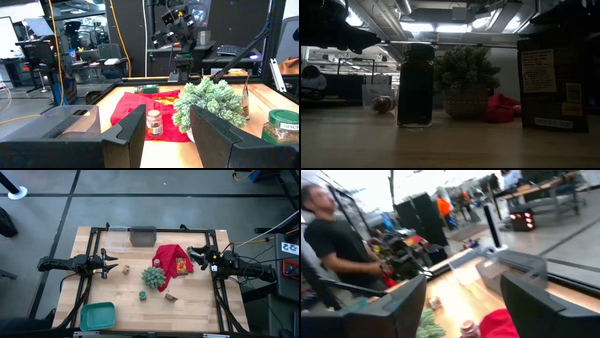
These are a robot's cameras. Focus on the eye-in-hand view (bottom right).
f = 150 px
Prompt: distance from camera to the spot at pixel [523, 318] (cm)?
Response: About 8 cm

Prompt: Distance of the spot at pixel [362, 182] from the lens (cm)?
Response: About 340 cm

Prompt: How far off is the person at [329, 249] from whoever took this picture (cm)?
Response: About 79 cm

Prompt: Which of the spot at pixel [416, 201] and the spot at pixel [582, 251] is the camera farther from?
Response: The spot at pixel [416, 201]

